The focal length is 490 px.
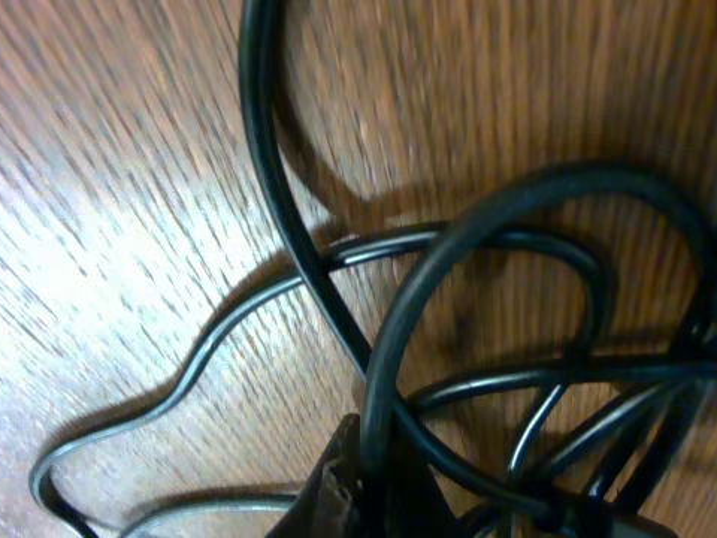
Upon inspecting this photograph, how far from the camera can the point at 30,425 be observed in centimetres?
11.3

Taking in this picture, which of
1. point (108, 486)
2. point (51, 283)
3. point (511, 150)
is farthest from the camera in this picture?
point (108, 486)

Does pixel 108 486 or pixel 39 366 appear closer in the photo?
pixel 39 366

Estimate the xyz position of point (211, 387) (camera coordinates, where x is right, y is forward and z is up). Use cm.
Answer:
(-2.9, 9.7, -2.3)

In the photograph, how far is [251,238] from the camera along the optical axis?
0.237 ft

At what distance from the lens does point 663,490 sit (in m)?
0.106

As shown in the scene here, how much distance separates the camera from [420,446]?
0.276 feet

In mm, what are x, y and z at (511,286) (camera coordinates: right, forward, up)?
(23, 73, -3)

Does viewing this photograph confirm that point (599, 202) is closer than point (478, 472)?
Yes

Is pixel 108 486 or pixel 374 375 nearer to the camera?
pixel 374 375

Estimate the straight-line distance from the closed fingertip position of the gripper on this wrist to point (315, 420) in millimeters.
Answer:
15

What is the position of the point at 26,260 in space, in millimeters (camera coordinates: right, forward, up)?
(-53, 80, 1)

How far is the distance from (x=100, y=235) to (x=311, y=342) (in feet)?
0.122

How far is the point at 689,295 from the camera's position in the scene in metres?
0.070

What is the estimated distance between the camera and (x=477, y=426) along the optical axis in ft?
0.317

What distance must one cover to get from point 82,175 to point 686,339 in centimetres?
9.1

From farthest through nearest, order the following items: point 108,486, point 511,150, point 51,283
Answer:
point 108,486, point 51,283, point 511,150

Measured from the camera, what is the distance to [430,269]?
61 millimetres

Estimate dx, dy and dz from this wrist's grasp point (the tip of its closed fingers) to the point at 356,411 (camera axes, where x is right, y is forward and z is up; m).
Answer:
(-0.005, 0.002, 0.005)

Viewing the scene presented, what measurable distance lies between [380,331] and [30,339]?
0.226ft

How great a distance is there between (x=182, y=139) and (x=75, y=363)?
0.058 metres

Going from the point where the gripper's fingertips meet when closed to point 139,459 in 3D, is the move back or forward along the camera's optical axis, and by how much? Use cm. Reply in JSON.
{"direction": "forward", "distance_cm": 2.3}

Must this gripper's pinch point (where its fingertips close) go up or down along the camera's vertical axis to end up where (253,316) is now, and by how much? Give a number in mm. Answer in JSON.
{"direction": "up", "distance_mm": 26}

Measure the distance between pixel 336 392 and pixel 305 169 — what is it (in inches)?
1.87

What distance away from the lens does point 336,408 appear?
9.8cm

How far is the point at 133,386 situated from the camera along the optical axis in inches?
3.91

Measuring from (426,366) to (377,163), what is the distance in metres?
0.040
